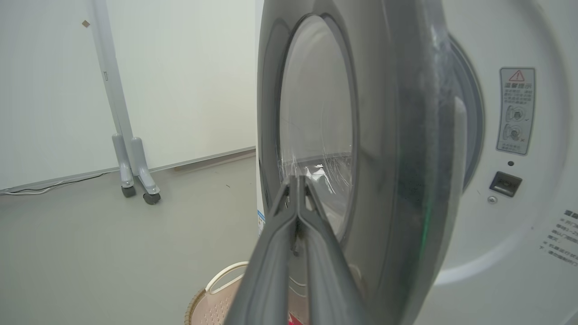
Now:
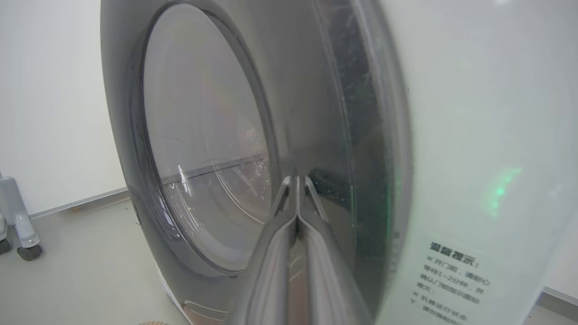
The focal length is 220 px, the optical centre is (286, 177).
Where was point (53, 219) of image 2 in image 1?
[162, 174]
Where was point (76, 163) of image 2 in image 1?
[184, 131]
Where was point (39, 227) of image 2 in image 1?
[155, 179]
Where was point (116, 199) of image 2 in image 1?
[207, 164]
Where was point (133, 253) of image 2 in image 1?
[229, 209]
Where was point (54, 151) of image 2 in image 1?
[170, 120]
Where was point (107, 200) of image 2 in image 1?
[201, 164]
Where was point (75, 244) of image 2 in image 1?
[183, 196]
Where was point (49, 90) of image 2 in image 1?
[171, 68]
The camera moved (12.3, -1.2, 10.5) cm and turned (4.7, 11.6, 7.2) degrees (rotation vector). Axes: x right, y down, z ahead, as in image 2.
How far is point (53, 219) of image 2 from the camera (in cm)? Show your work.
In image 1: (162, 174)
Lens distortion: too large to triangulate
Depth by eye ≈ 90.5 cm
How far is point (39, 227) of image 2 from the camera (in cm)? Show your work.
In image 1: (155, 179)
Lens distortion: too large to triangulate
Depth by eye ≈ 84.6 cm
